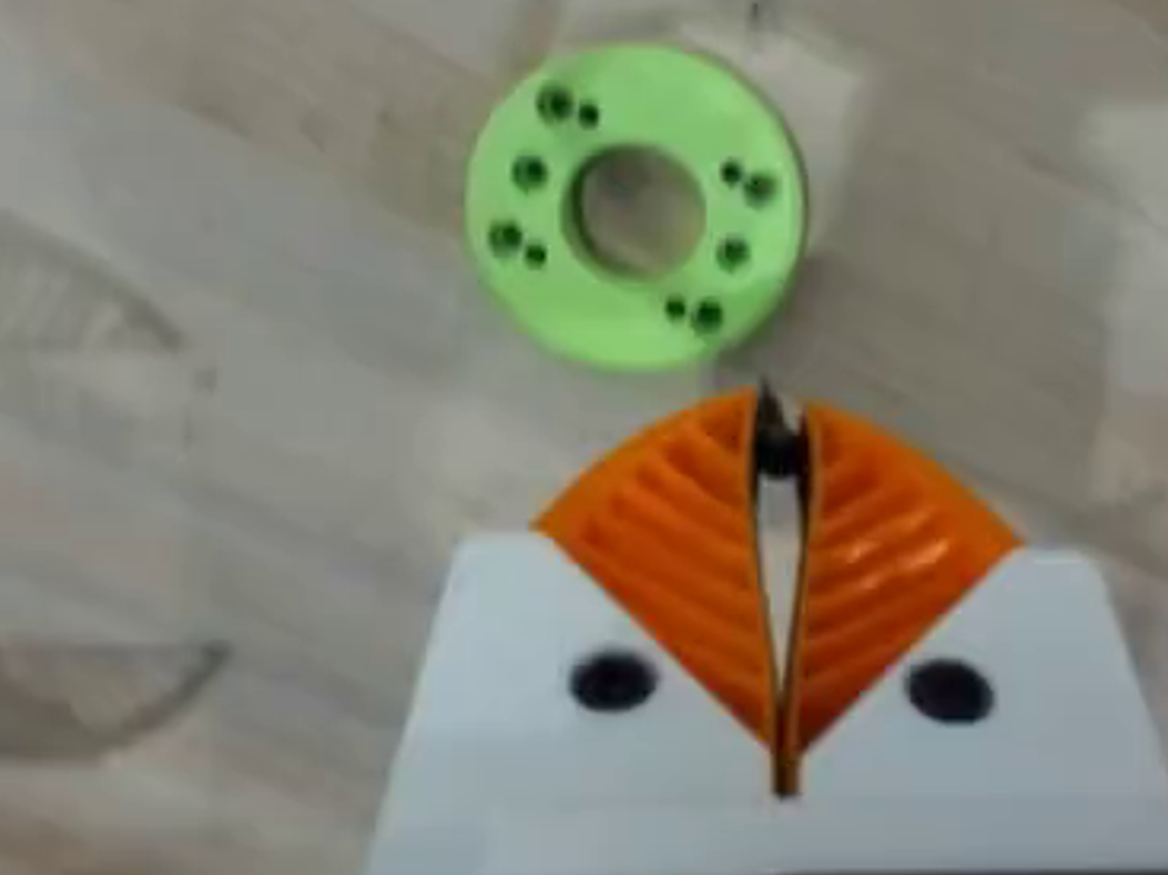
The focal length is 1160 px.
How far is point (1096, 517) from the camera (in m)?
0.35
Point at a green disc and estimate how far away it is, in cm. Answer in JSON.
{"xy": [641, 205], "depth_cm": 32.1}
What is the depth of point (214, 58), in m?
0.32
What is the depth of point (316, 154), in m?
0.32
